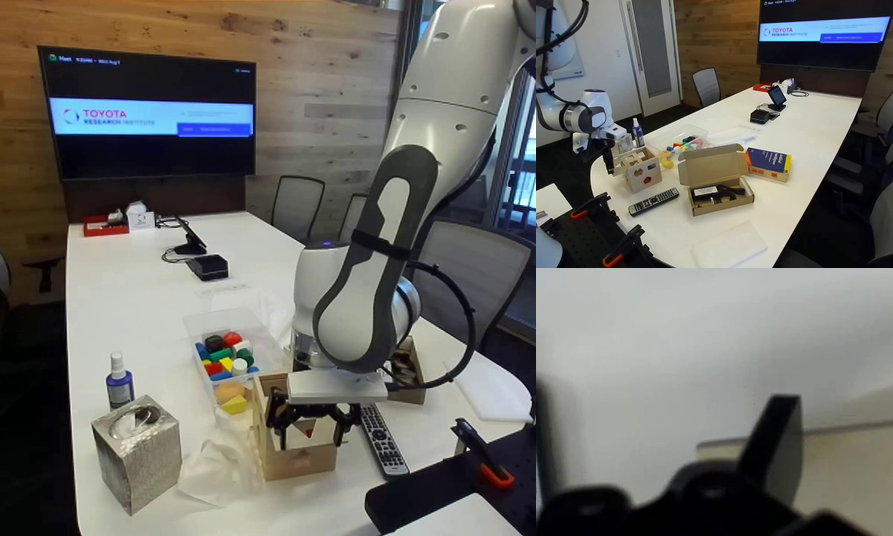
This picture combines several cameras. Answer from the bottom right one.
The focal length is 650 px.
1. I want to know how far the surface at [672, 286] is from the camera.
[A] 0.279 m
[B] 1.437 m
[C] 0.832 m
[D] 0.481 m
A
2. Quick sanity check: the surface at [615, 311] more than 0.71 m out from the camera?
[A] Yes
[B] No
B
3. How far is the surface at [588, 297] from where the picture was taken?
[A] 0.424 m
[B] 0.285 m
B
4. Quick one: depth of the surface at [882, 336]?
[A] 0.101 m
[B] 0.273 m
[C] 0.166 m
B
5. Distance of the surface at [774, 360] from the lens?
[A] 0.284 m
[B] 0.195 m
A
6. what depth is the surface at [723, 348] at
[A] 0.074 m
[B] 0.182 m
[C] 0.285 m
[D] 0.116 m
C
7. Estimate the distance that separates the surface at [723, 348] and the surface at [672, 286].
[A] 0.034 m
[B] 0.016 m
A
8. depth from camera for the surface at [581, 352]
[A] 0.422 m
[B] 0.605 m
[C] 0.294 m
[D] 0.205 m
C
